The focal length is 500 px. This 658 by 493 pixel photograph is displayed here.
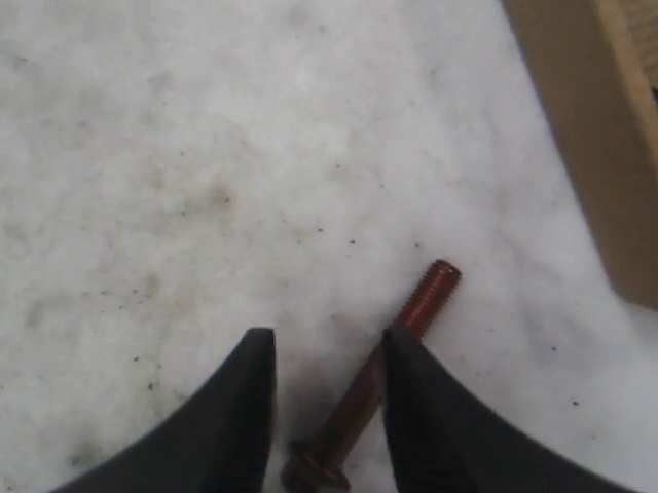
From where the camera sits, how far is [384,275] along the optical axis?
0.145 m

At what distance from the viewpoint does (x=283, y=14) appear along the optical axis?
141mm

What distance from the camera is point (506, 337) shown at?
5.86 inches

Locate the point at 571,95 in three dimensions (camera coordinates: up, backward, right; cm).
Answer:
(3.1, -12.3, 5.8)

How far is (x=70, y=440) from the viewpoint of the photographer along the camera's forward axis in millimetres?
140

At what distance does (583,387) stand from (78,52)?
173 mm

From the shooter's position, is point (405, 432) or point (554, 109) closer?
point (405, 432)

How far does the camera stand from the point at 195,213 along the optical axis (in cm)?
14.1

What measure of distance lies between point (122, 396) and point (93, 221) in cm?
4.9

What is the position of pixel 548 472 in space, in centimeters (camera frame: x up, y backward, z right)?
(-3.1, -6.3, 2.7)

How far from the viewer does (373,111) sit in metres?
0.144

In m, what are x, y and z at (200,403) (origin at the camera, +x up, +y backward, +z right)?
(-0.029, -0.082, -0.021)

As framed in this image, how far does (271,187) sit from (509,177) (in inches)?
2.72

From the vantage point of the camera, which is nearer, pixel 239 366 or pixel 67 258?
pixel 239 366

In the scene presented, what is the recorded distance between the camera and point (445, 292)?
0.140 m

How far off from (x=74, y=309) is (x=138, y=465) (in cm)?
8.8

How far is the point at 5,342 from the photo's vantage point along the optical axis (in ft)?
0.453

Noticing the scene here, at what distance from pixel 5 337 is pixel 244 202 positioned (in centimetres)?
7.4

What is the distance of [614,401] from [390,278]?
0.078 metres

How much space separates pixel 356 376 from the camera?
14.0cm

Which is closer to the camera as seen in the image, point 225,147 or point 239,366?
point 239,366
